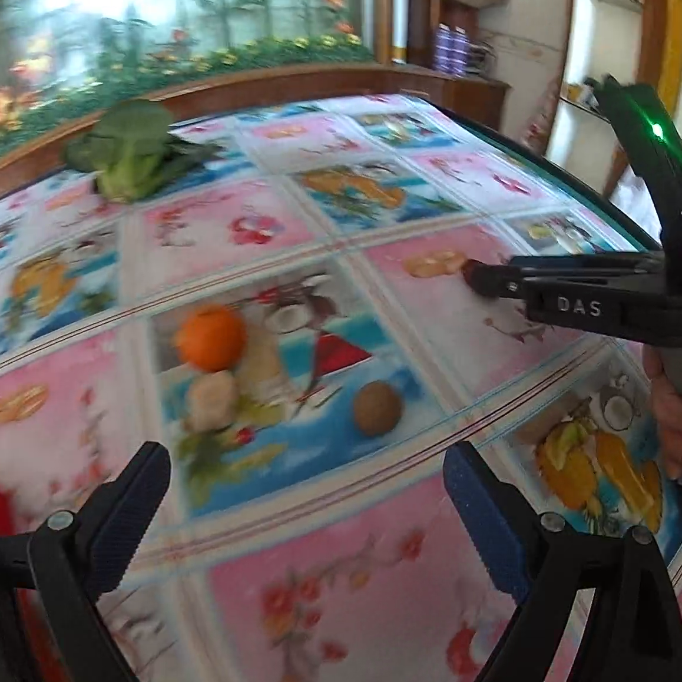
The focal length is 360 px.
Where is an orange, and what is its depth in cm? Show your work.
Location: (209, 341)
Edges: (197, 366), (227, 307)
Size in the image = sqrt((227 - 197)^2 + (366 - 307)^2) = 66 px
Physical size ≈ 3.1 cm
Depth = focal length * physical size / size in the image = 360 * 3.1 / 66 = 16.9 cm
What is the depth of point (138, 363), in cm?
18.7
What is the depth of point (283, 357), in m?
0.19
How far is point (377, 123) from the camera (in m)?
0.42
